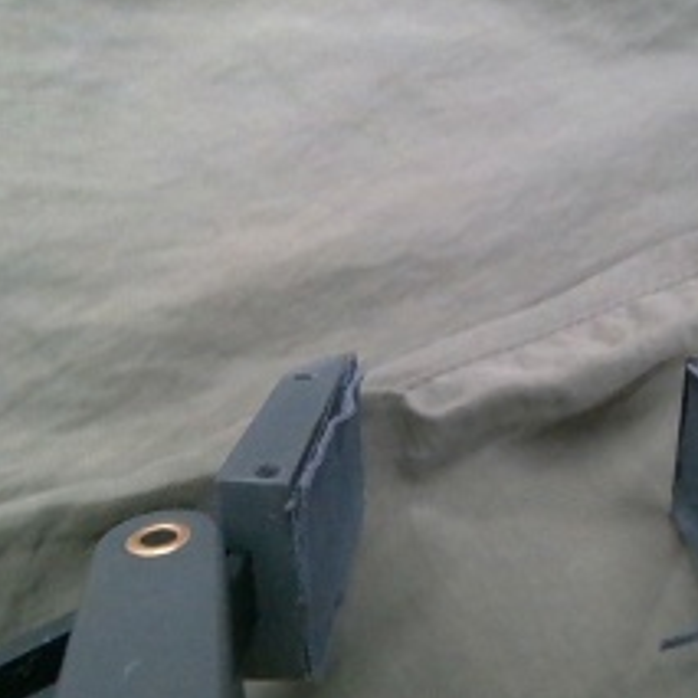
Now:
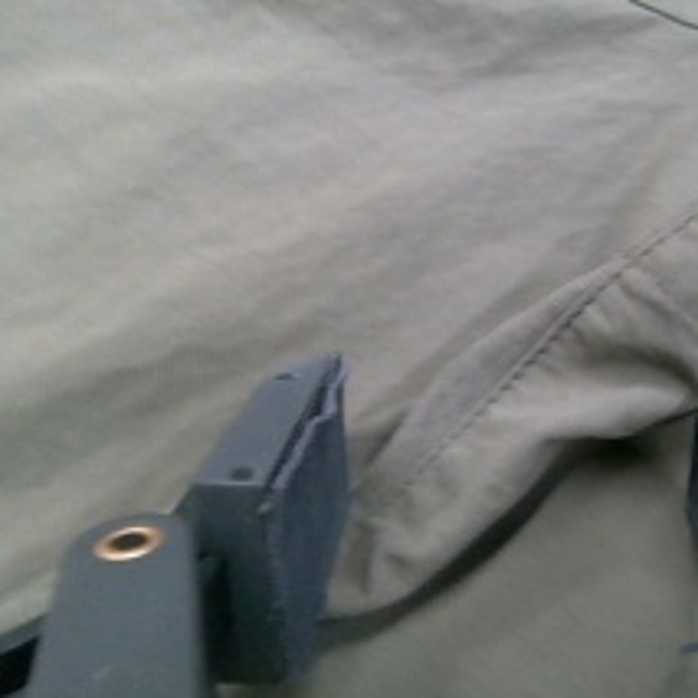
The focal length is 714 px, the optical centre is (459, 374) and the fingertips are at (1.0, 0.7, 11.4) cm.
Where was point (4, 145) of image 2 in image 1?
[230, 74]
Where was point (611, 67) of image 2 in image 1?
out of view
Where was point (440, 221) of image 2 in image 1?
[614, 169]
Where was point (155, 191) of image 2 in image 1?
[362, 124]
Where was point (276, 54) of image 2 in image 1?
[460, 15]
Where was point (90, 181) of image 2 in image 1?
[303, 111]
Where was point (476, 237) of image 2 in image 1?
[643, 187]
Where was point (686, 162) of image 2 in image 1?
out of view
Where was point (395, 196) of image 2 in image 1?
[574, 145]
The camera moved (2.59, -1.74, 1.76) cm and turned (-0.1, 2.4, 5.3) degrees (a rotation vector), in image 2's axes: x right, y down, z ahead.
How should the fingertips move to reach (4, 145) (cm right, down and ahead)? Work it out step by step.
In image 1: (230, 74)
Lens distortion: small
With the camera's turn undone = (230, 74) rotated by (0.1, -2.4, -5.3) degrees = (169, 92)
Disparity in x = 169 - 4 = 165 px
Pixels from centre = 169 - 459 = -290 px
Depth = (focal length · move right - pixels from centre · move ahead) / disparity = (714 · 2.59 - (-290) · 1.76) / 165 = (1849.26 - (-510.4)) / 165 = 2359.66 / 165 = 14.3 cm
Right of the camera = (x - centre x) · depth / focal length = (4 - 459) · 14.3 / 714 = -9.1 cm
Down from the camera = (y - centre y) · depth / focal length = (145 - 374) · 14.3 / 714 = -4.6 cm
Offset = (right, down, depth) - fingertips = (-9.1, -4.6, 14.3) - (1.0, 0.7, 11.4) = (-10.1, -5.3, 2.9) cm
If I closed now, would that point be between the fingertips? no
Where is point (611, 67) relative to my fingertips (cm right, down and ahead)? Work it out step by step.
In image 1: out of view, so can't triangulate
Depth by eye ≈ 16.6 cm
Right of the camera = (x - centre x) · depth / focal length = (611 - 459) · 16.6 / 714 = 3.5 cm
Down from the camera = (y - centre y) · depth / focal length = (67 - 374) · 16.6 / 714 = -7.1 cm
Offset = (right, down, depth) - fingertips = (3.5, -7.1, 16.6) - (1.0, 0.7, 11.4) = (2.5, -7.8, 5.2) cm
If I closed now, would that point be between the fingertips? no
